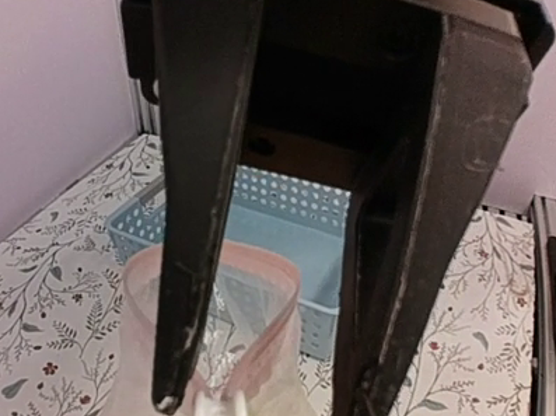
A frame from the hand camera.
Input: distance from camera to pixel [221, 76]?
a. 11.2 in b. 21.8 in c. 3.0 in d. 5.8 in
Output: c
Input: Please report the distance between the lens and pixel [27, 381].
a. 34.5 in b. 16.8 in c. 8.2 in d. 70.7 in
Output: b
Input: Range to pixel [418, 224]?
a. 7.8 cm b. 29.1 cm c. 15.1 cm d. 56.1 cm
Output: a
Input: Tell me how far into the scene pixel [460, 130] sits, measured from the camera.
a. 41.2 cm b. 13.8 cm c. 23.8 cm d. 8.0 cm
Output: d
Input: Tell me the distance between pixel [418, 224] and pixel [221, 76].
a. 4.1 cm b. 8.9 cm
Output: a
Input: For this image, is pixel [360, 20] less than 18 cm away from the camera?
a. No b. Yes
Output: b
